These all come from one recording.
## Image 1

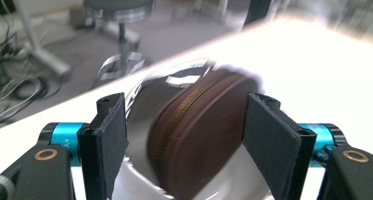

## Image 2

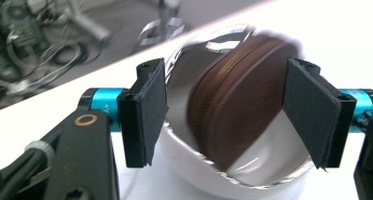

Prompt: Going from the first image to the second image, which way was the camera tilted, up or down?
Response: down

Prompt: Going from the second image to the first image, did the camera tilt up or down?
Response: up

